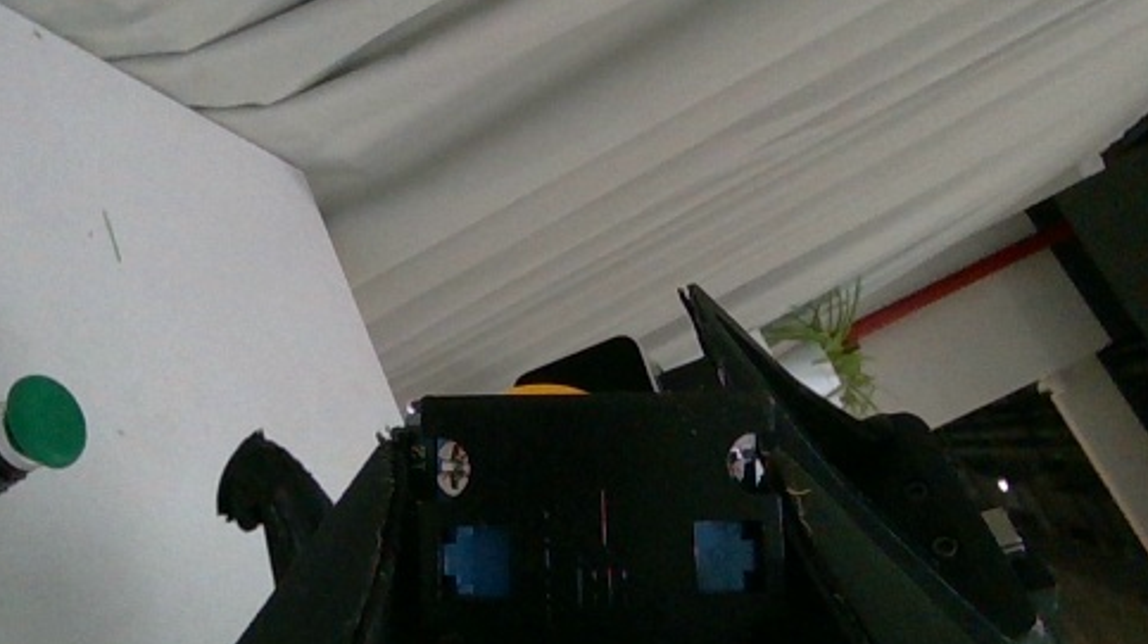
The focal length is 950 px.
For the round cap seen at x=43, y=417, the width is 1.2 inches.
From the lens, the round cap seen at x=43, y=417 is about 14.3 inches away.
